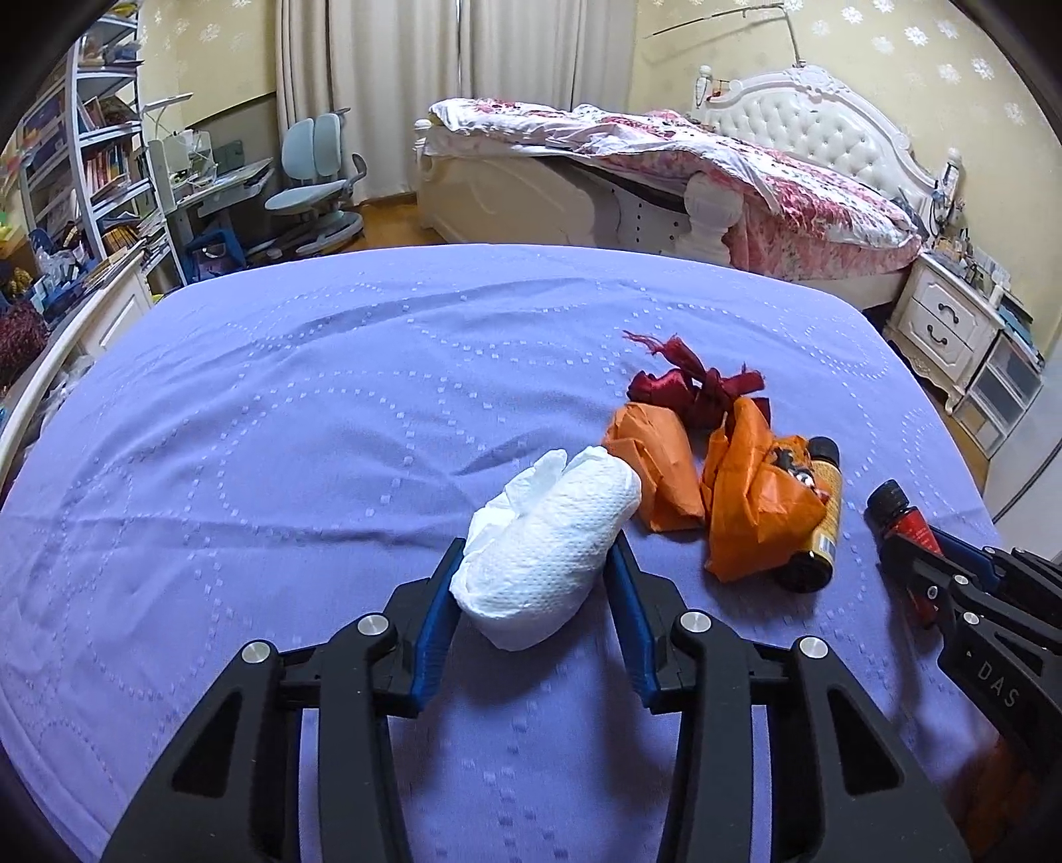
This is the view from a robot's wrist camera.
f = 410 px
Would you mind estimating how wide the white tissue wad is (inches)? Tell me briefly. The white tissue wad: about 1.4 in.
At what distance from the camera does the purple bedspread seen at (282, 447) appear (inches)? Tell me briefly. It's 6.4 in away.
